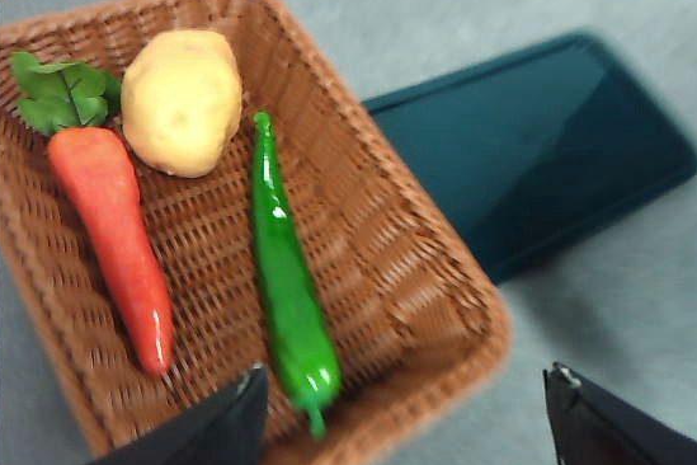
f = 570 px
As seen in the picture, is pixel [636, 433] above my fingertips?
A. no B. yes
A
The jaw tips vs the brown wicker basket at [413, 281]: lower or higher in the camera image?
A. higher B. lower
B
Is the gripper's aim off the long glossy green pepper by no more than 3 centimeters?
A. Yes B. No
B
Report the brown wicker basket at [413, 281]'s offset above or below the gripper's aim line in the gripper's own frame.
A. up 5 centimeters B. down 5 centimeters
B
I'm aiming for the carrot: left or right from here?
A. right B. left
B
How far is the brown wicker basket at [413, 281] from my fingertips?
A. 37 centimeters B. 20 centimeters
B
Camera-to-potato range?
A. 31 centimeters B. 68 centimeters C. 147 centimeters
A
